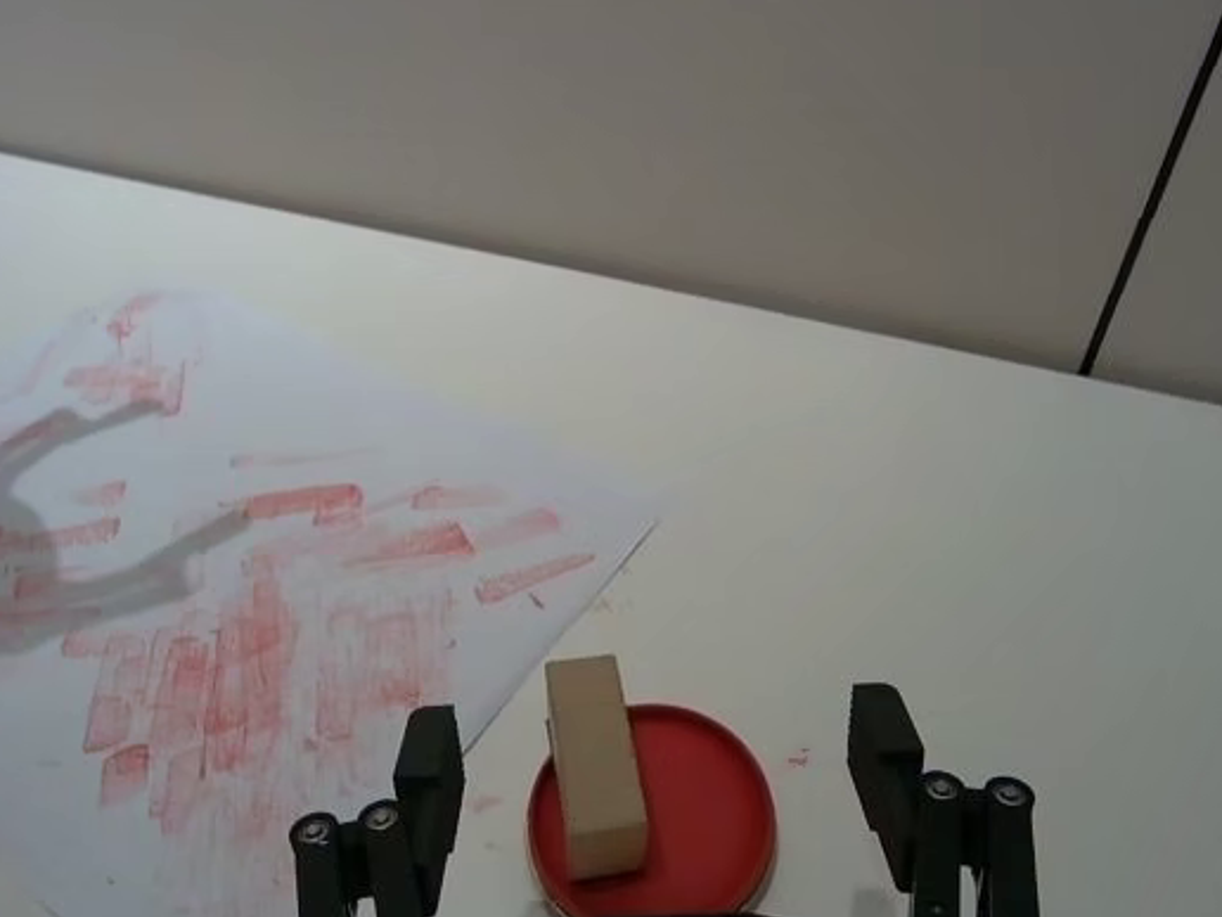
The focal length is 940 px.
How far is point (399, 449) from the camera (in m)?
0.358
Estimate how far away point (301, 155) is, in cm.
47.7
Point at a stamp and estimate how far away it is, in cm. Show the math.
Pixel: (590, 764)
Edge pixels: (579, 659), (613, 874)
Span in the image = sqrt((613 - 579)^2 + (874 - 659)^2) = 218 px
Actual span: about 5.0 cm
Distance = focal length * actual span / span in the image = 940 * 5.0 / 218 = 21.6 cm
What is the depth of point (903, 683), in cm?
28.3
